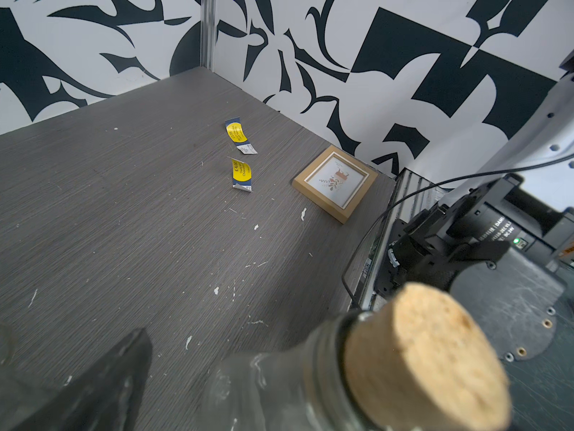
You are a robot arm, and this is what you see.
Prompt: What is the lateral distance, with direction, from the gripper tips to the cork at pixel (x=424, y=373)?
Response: right by 1.9 in

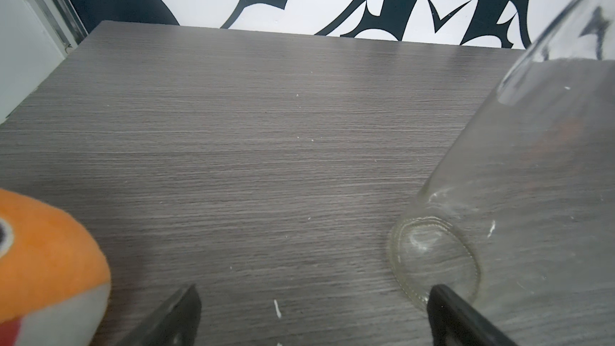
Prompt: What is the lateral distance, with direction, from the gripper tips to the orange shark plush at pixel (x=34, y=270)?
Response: left by 4.3 in

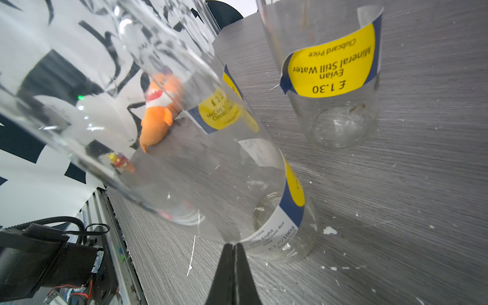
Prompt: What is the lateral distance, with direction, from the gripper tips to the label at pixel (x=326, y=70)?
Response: right by 2.2 in

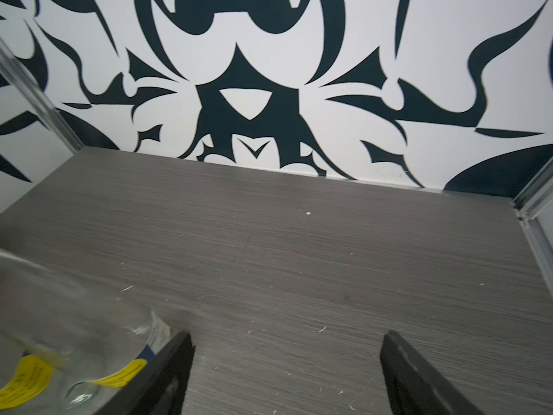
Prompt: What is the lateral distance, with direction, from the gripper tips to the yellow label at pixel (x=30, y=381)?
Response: left by 10.5 in

